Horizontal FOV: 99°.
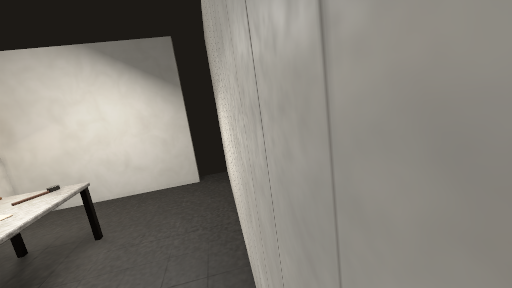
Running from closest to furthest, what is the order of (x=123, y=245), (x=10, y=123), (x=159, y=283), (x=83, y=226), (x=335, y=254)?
(x=335, y=254), (x=159, y=283), (x=123, y=245), (x=83, y=226), (x=10, y=123)

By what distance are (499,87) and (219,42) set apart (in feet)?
3.957

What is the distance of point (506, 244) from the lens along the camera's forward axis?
0.081 m

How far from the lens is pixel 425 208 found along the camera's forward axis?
0.112m

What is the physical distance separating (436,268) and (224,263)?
2240 mm

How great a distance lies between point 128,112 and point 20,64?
5.497ft

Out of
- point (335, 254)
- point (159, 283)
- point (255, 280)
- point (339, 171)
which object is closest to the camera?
point (339, 171)

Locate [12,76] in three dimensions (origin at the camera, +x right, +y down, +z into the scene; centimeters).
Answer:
(-385.5, -106.9, 349.6)

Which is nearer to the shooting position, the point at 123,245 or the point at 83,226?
the point at 123,245

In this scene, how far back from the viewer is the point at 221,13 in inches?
32.71

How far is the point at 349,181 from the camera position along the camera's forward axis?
177mm

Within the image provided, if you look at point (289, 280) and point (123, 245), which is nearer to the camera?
point (289, 280)

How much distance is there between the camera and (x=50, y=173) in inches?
151.00

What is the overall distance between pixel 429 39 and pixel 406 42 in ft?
0.039

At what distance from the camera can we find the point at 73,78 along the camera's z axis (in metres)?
3.661

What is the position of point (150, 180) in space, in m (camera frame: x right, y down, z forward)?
(-2.001, 0.692, 4.186)

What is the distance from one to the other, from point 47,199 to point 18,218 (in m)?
0.412

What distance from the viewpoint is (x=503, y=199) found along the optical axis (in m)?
0.080

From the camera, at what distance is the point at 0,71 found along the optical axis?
345.5 centimetres

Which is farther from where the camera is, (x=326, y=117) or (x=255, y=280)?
(x=255, y=280)

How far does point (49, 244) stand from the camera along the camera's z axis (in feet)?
9.264

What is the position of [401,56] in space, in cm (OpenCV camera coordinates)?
(7.3, -4.4, 11.1)

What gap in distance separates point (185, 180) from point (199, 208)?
1.240m
